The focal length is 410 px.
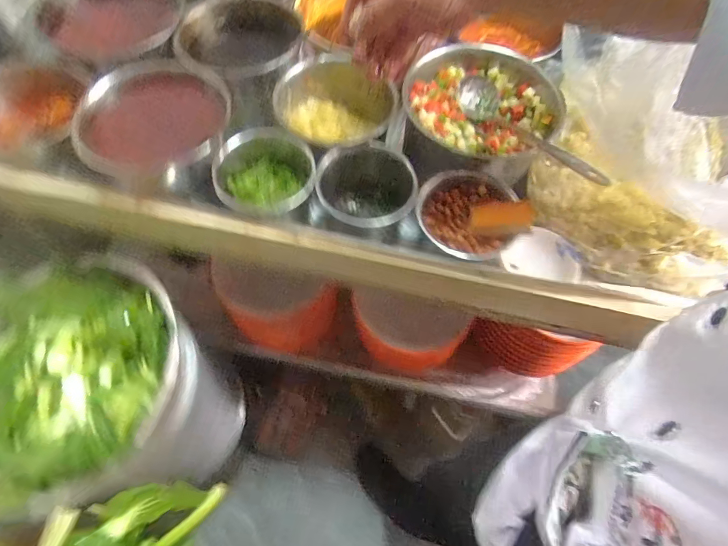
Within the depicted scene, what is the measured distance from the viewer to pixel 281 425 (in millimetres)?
1114

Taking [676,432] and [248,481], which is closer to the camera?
[676,432]

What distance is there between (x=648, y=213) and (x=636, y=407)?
287mm

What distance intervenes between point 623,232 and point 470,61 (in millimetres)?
291

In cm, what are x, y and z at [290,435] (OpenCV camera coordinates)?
(-20.2, 44.5, 111.7)

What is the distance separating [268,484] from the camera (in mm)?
1135

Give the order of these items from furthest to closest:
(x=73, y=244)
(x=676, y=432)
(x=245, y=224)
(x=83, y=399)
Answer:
(x=73, y=244) → (x=83, y=399) → (x=245, y=224) → (x=676, y=432)

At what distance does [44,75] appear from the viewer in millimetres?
520

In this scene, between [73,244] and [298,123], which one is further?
[73,244]

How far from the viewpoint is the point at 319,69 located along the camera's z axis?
0.55m

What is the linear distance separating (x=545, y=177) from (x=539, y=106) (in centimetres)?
9.3

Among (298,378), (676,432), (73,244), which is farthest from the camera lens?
(298,378)

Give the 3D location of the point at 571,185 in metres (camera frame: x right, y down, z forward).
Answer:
(0.258, -0.109, 0.507)

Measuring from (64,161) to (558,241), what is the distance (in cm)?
61.9

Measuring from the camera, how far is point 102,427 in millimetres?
516

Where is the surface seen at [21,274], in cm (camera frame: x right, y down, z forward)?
(-52.2, 0.2, 62.1)

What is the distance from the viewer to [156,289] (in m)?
0.59

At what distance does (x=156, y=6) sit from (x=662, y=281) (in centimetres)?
76.0

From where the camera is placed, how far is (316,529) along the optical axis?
1.10 meters

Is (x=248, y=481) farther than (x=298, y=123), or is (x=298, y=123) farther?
(x=248, y=481)

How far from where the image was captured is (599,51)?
437 millimetres

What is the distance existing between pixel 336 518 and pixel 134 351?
838 millimetres

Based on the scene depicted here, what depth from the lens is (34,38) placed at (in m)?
0.52
